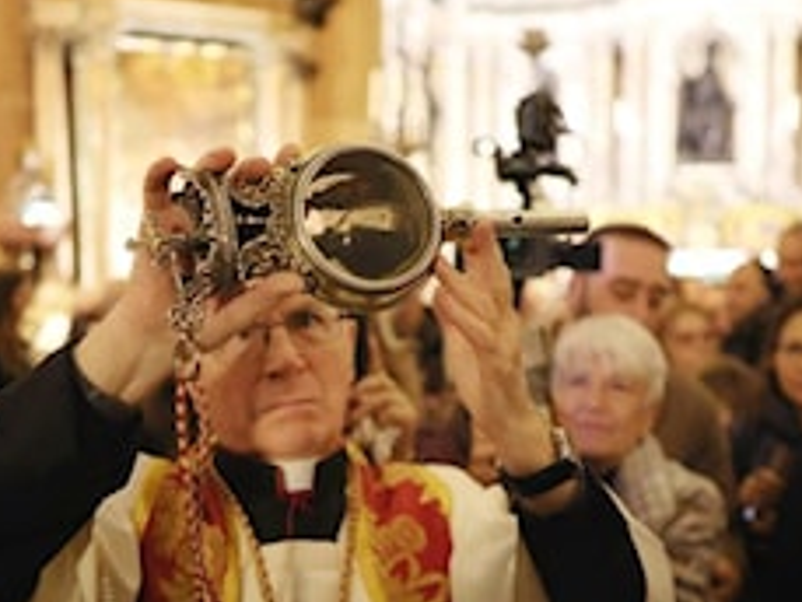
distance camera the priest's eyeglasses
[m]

1.81

